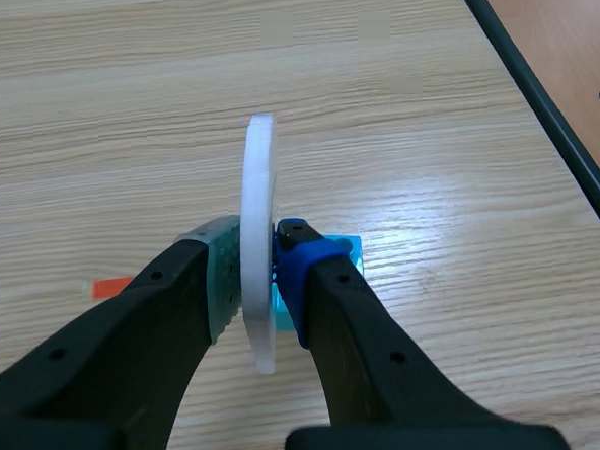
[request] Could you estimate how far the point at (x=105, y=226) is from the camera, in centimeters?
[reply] About 21.3 cm.
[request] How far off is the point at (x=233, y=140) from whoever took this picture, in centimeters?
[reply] About 24.2 cm.
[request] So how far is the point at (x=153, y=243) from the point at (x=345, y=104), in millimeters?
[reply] About 145 mm.
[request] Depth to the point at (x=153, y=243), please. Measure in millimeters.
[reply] About 207 mm.
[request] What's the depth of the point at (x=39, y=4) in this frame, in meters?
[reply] About 0.318 m.
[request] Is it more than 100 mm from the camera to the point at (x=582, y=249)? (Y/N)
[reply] Y.
